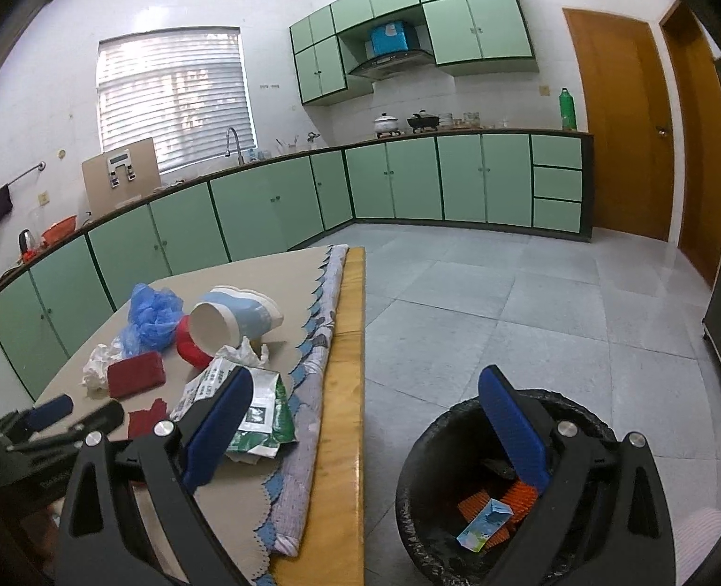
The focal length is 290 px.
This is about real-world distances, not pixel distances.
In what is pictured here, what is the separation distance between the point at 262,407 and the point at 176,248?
67.23 inches

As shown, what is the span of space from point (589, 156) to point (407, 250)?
4.745ft

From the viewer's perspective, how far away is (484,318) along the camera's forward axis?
1076 mm

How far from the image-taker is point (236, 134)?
1.939 m

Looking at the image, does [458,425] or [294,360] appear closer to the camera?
[294,360]

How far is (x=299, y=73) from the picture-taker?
231.0 cm

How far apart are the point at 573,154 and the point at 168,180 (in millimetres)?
2851

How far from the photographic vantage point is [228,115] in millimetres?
1962

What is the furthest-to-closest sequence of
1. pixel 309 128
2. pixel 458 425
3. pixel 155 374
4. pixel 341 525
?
pixel 309 128, pixel 458 425, pixel 155 374, pixel 341 525

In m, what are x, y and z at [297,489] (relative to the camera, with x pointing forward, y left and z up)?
(0.145, 0.040, -0.122)

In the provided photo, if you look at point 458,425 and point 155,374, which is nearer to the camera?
point 155,374

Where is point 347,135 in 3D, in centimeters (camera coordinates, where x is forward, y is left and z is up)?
(284.2, 14.8, 174.2)

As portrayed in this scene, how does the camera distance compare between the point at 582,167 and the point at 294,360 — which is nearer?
the point at 294,360

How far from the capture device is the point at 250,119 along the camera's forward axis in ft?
7.017

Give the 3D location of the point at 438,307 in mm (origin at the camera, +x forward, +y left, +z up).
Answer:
(1210, -336, -63)

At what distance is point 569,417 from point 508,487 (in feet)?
0.671

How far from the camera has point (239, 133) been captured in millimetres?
2093

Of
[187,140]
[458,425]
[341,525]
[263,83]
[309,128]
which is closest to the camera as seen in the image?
[341,525]

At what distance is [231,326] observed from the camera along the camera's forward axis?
0.219m

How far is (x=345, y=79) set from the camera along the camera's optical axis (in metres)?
2.113

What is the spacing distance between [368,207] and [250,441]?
8.423ft

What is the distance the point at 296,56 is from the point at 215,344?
128.90 inches

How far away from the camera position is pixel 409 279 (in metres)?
1.489
